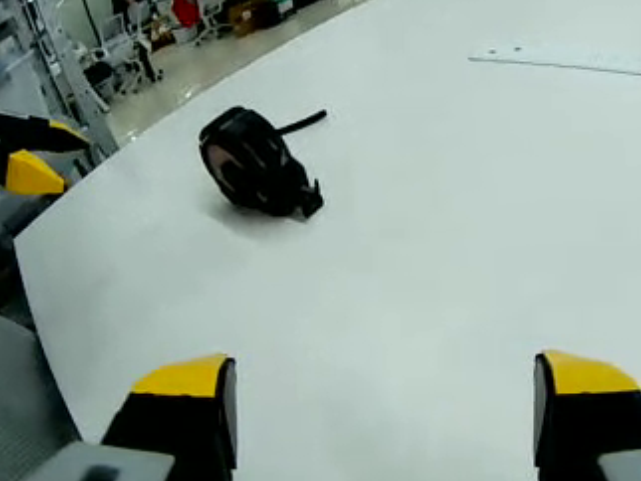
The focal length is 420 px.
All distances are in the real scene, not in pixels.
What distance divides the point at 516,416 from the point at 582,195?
171 mm

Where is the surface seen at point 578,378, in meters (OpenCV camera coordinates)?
(0.060, 0.037, 0.085)

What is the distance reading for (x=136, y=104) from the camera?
12.071ft

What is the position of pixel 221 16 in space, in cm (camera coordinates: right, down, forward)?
(-135.6, -276.1, 472.7)

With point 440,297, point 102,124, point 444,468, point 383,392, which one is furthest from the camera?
point 102,124

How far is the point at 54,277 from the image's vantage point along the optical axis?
1.350 ft

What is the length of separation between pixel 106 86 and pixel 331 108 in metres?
4.695

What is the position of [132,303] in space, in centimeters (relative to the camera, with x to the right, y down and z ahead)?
(-16.3, 5.9, 33.9)

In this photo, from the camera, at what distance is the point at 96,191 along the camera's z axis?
0.544 metres

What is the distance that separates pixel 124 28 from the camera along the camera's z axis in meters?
4.652

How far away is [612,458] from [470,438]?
136mm

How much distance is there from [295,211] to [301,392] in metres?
0.168

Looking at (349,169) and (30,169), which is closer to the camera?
(30,169)

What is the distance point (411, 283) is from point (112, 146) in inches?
39.98

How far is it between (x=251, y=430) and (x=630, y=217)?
27.4cm

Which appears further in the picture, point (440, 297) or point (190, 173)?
point (190, 173)

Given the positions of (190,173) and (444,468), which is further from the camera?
(190,173)

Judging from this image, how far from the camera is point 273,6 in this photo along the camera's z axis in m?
4.327

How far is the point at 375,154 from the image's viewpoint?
38.5cm

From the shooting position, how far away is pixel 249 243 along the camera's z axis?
348 millimetres

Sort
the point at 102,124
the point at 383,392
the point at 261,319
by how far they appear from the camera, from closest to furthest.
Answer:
the point at 383,392
the point at 261,319
the point at 102,124

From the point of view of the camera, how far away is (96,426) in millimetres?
250

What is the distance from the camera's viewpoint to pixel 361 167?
0.375m
